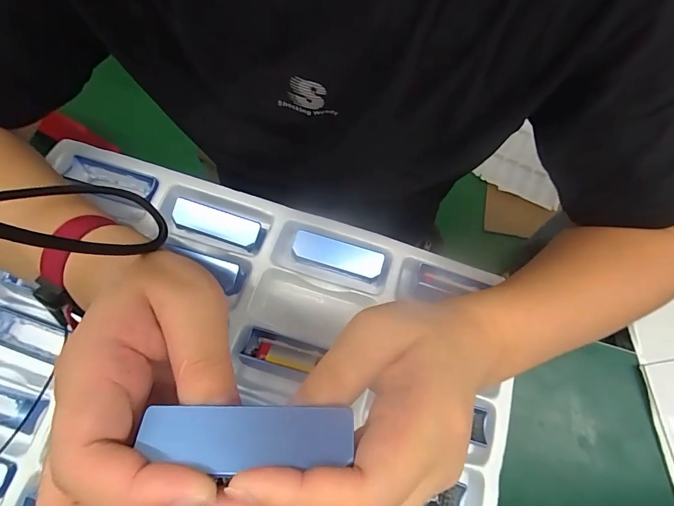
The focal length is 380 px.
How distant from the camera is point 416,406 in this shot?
0.137 m

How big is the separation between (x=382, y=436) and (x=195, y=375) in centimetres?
7.6

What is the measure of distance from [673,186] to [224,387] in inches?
12.29

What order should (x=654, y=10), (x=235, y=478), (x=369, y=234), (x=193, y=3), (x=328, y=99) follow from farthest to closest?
(x=369, y=234) → (x=328, y=99) → (x=193, y=3) → (x=654, y=10) → (x=235, y=478)

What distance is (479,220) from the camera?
1.285m

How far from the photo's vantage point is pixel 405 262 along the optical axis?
1.083 ft

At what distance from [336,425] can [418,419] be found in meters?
0.029

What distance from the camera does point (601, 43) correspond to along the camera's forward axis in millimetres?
201

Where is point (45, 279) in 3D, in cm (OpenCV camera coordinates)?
(-17.0, 1.6, 22.0)

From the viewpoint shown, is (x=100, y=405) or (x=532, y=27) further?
(x=532, y=27)

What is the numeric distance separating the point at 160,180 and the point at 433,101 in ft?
0.811

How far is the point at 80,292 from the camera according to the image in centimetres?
21.1

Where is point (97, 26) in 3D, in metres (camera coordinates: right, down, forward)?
(-0.161, -0.152, 0.254)

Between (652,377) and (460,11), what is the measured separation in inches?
17.56

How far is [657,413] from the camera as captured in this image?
41.0 centimetres

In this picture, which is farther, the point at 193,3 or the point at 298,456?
the point at 193,3

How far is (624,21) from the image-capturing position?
19.0 centimetres

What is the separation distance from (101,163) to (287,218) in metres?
0.183

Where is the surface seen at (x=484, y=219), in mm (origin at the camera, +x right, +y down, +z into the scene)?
(501, -114, 1284)

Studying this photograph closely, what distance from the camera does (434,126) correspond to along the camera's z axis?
0.912ft

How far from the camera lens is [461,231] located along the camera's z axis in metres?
1.290

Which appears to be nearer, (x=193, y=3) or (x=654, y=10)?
(x=654, y=10)

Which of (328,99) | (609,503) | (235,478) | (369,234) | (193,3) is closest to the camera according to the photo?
(235,478)
